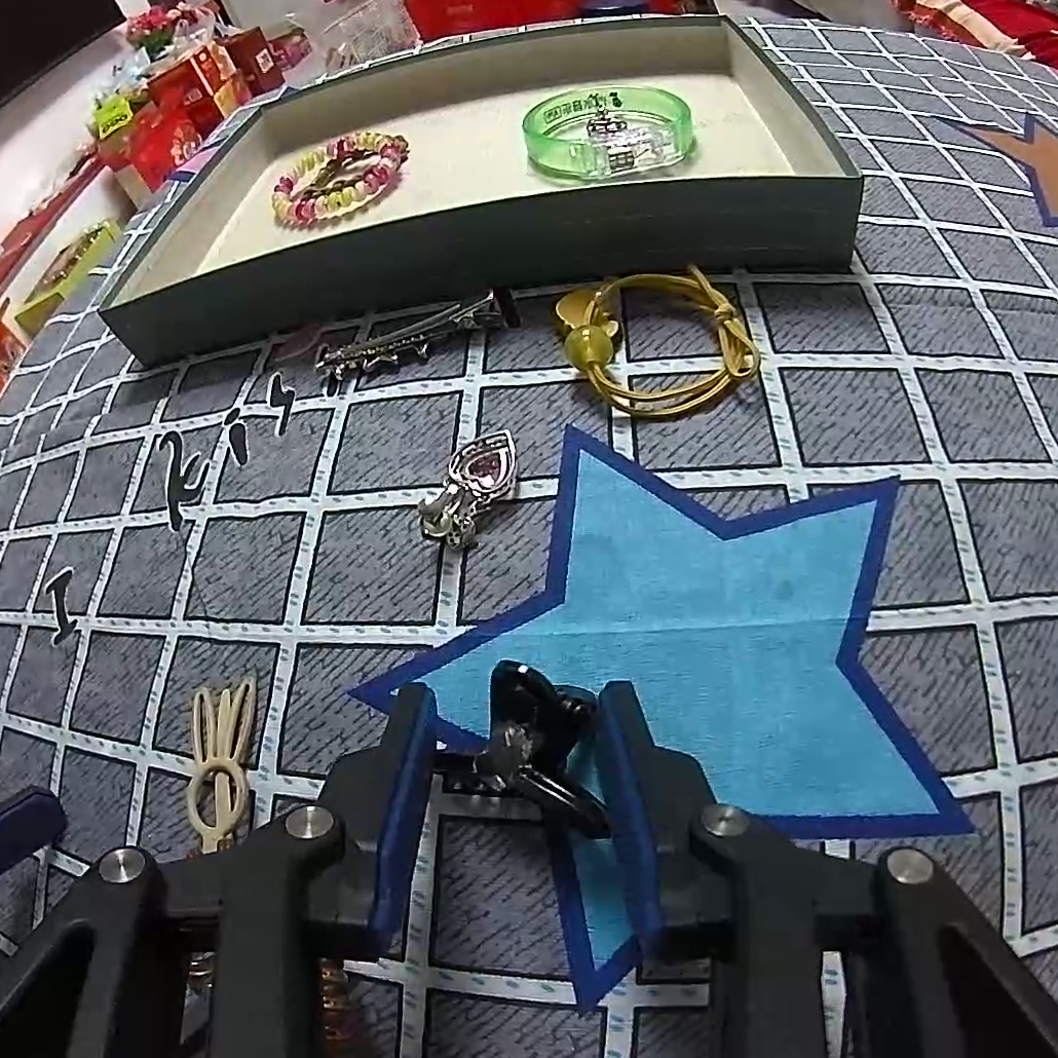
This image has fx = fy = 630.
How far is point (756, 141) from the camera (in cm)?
22.4
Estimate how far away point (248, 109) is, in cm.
41.7
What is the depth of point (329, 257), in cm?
19.1
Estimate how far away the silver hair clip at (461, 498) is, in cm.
17.0
